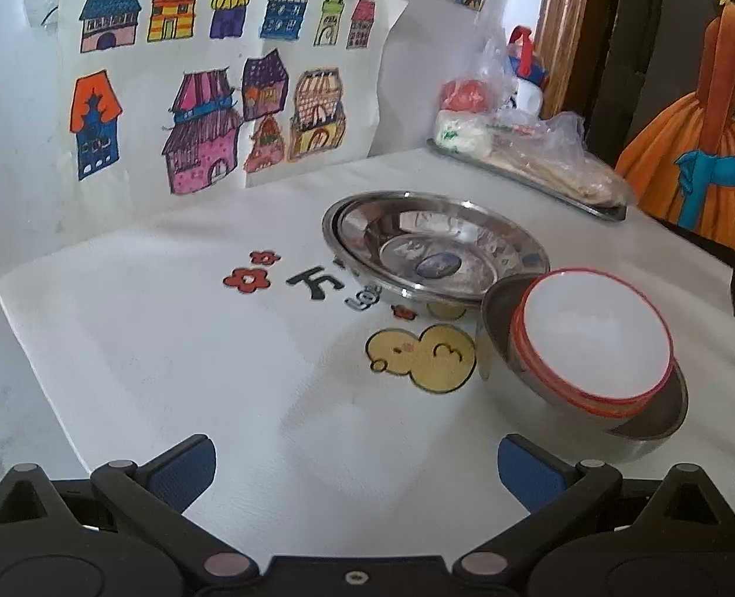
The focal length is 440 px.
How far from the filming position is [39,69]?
0.208 metres

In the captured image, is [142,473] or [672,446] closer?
[142,473]

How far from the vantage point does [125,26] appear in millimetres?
242

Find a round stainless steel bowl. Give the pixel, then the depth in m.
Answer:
(540,398), 0.175 m

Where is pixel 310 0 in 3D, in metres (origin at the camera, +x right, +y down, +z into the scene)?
(-0.054, -0.299, 0.361)

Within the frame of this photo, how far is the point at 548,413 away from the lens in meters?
0.174

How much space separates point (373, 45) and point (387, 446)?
45.8cm

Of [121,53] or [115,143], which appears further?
[115,143]

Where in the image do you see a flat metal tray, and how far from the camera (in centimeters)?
(606, 212), 52.6 centimeters

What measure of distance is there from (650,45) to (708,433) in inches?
35.73

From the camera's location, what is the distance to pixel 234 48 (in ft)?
1.074

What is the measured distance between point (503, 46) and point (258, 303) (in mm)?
600

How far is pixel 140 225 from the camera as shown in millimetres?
330

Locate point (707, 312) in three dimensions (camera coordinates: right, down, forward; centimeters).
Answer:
(37.4, 0.6, 37.5)

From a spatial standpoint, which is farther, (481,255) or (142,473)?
(481,255)

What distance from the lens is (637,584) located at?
4.4 cm

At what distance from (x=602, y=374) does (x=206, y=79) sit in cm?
36.2

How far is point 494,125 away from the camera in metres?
0.567

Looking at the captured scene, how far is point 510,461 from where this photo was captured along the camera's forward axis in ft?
0.409
